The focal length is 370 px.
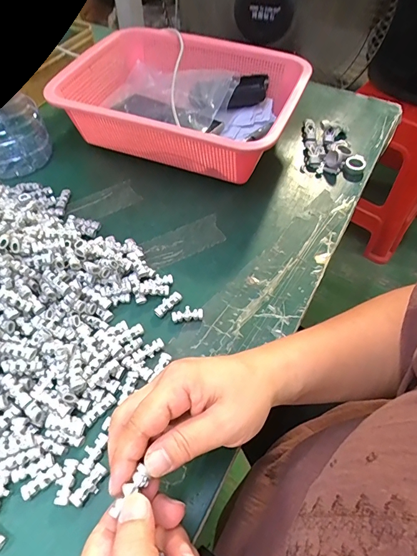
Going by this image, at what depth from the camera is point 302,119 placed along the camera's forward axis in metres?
0.526

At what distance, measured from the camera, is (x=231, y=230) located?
1.407 ft

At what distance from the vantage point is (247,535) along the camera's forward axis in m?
0.321

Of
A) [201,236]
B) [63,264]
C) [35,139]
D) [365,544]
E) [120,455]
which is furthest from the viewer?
[35,139]

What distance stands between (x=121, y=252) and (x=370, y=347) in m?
0.256

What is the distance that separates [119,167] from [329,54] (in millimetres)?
539

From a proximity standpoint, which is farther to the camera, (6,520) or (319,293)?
(319,293)

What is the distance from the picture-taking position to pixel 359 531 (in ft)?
0.589

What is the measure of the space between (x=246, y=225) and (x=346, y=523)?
0.309 m

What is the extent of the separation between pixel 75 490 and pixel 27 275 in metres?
0.190

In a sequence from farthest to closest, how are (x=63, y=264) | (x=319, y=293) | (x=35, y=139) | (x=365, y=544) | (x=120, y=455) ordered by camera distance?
(x=319, y=293) → (x=35, y=139) → (x=63, y=264) → (x=120, y=455) → (x=365, y=544)

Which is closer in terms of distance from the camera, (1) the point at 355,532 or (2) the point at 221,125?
(1) the point at 355,532

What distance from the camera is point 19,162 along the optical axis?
0.486 m

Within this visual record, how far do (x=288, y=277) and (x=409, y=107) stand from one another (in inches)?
33.78

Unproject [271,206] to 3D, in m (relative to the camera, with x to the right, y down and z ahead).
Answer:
(0.076, -0.087, 0.448)

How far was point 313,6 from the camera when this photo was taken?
0.701 meters

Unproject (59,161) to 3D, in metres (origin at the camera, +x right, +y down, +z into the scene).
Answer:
(-0.203, -0.159, 0.504)

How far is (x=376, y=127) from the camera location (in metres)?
0.538

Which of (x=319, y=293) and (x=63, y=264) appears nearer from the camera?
(x=63, y=264)

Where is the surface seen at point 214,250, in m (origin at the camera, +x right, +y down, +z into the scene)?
(0.007, -0.031, 0.414)

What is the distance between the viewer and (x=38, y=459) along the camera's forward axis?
0.931 ft

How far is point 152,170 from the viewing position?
488mm

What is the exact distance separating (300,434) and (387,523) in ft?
0.722
